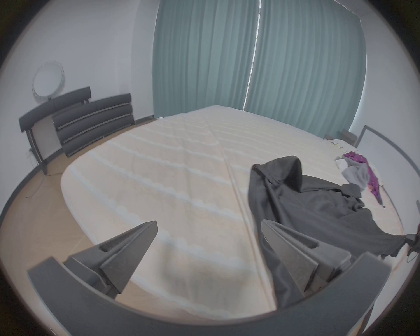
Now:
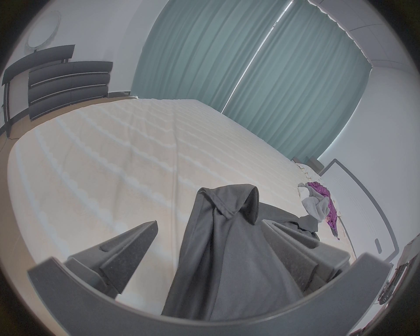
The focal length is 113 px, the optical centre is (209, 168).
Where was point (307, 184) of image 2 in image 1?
[343, 155]
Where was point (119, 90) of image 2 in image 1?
[143, 116]
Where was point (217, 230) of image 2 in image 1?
[272, 194]
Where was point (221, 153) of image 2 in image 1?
[256, 142]
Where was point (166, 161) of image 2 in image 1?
[215, 154]
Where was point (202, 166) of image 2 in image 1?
[244, 154]
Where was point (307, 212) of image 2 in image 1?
[348, 181]
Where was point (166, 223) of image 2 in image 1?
[231, 196]
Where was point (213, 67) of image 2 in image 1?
[221, 71]
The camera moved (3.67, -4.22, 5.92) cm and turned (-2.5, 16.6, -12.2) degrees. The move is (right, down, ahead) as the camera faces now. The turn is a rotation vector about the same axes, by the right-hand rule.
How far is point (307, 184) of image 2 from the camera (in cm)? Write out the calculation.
In image 1: (343, 155)
Lens distortion: too large to triangulate
Depth by eye ≈ 59.9 cm
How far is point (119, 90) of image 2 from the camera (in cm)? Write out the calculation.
In image 1: (143, 116)
Lens distortion: too large to triangulate
Depth by eye ≈ 131.6 cm
